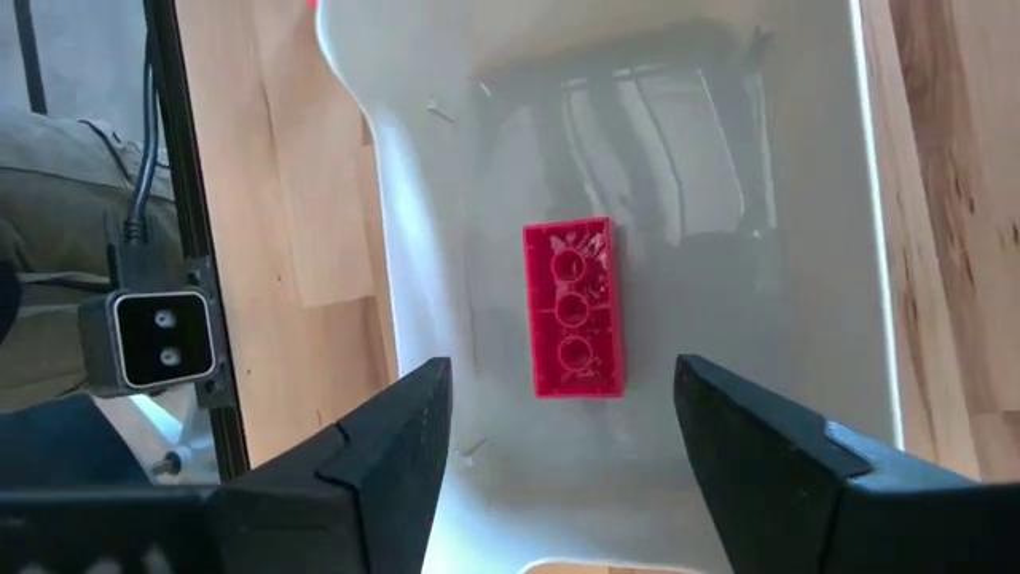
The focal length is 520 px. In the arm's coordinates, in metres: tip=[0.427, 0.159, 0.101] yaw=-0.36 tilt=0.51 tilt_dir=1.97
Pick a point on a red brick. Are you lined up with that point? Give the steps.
Red brick: at (569, 306)
Spot straight below the gripper: (638, 337)
Gap right in the image ≈ -0.023 m
Gap up in the image ≈ 0.013 m
Image right, in the arm's axes = (cos(yaw), sin(yaw)) = (cos(-0.36), sin(-0.36)) = (0.936, -0.352)
Image up, in the arm's axes = (-sin(yaw), cos(yaw)) = (0.352, 0.936)
Move = gap right × image right + gap up × image up = -0.023 × (0.936, -0.352) + 0.013 × (0.352, 0.936) = (-0.017, 0.020) m
New position = tip + move = (0.427, 0.159) + (-0.017, 0.020) = (0.410, 0.179) m
Length of the move = √((-0.017)² + 0.020²) = 0.026 m
Lined up (within 0.02 m)? 0.026 ≥ 0.02, so no
